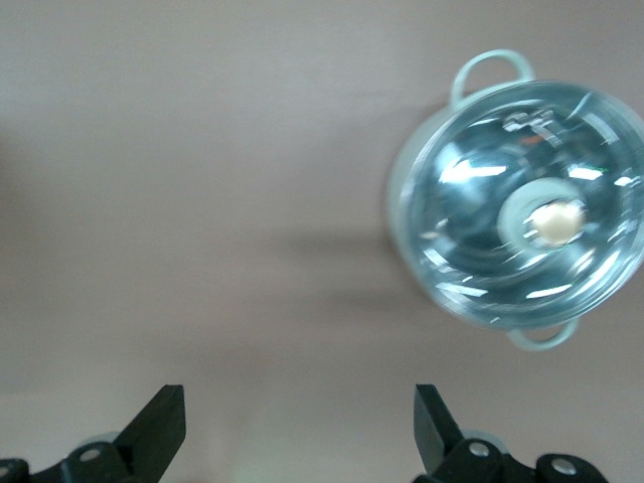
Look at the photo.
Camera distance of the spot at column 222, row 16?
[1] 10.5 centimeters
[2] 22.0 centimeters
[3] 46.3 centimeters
[3] 46.3 centimeters

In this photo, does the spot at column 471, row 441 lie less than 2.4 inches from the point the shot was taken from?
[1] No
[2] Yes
[1] No

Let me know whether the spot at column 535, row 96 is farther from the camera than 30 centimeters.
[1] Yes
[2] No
[1] Yes

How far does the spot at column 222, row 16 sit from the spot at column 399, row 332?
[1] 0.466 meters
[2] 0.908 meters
[1] 0.466 meters

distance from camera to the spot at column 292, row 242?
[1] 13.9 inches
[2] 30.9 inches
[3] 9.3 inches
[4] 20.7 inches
[4] 20.7 inches

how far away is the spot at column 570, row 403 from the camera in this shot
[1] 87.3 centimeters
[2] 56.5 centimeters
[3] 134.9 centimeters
[2] 56.5 centimeters

